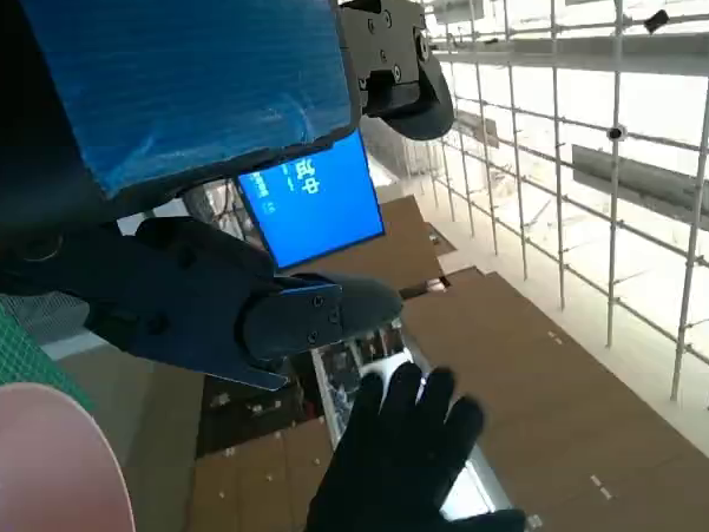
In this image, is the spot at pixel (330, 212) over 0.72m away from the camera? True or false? True
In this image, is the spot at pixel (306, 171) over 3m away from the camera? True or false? False
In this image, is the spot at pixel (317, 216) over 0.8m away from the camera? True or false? True
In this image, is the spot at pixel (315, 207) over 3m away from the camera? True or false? False
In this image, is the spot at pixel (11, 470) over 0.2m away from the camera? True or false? True
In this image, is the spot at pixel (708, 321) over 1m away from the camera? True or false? True
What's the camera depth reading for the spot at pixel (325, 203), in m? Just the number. 1.35
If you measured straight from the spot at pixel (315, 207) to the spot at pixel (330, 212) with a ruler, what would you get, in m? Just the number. 0.05
